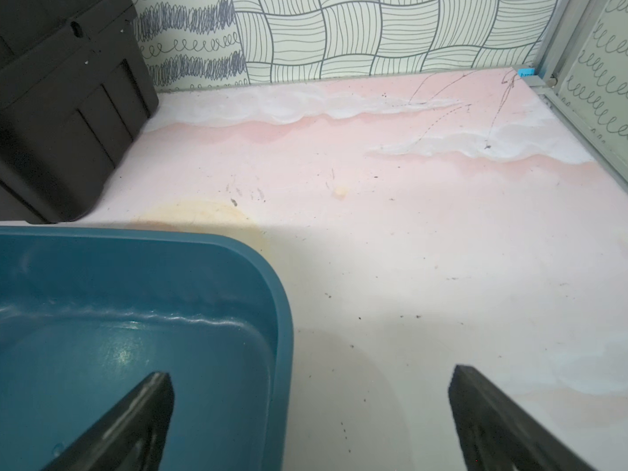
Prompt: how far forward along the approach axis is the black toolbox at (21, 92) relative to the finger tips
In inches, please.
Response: Still 5.2 inches.

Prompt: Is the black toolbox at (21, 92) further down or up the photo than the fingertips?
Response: In the photo, the black toolbox at (21, 92) appears further up.

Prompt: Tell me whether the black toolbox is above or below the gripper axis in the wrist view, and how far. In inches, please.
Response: 2.7 inches up.

